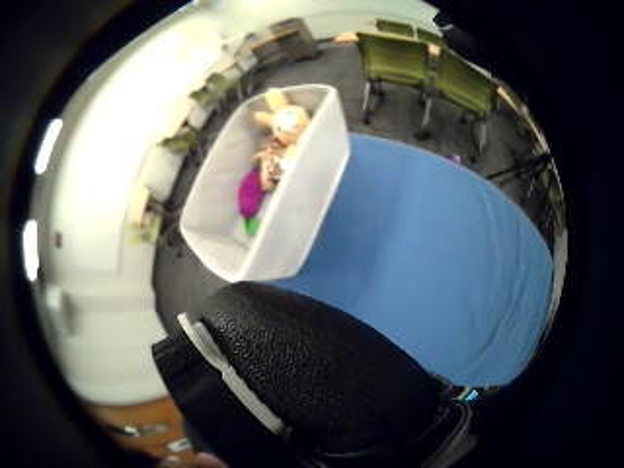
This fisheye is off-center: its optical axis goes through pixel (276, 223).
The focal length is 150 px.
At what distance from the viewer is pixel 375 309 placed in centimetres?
23.7

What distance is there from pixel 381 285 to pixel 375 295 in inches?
0.88

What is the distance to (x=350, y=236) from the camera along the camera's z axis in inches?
11.44

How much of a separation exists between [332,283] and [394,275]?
0.127 metres

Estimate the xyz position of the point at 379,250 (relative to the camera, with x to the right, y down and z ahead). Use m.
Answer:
(0.201, 0.053, 0.261)

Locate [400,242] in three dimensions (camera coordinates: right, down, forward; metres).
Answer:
(0.244, 0.037, 0.245)

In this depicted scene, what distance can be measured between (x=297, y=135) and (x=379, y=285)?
327 millimetres

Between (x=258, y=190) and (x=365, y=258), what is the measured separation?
0.897 feet

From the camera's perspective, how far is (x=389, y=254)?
25.1 centimetres

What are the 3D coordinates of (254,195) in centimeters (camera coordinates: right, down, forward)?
(-5.2, -6.5, 34.3)

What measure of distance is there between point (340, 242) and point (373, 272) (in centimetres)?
9.0

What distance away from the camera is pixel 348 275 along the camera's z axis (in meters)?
0.276

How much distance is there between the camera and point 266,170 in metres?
0.313

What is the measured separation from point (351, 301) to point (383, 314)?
0.072 meters

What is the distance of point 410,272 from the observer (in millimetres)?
224

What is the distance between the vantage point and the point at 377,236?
268 mm

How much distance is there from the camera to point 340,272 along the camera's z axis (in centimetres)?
28.4

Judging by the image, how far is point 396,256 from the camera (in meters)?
0.243
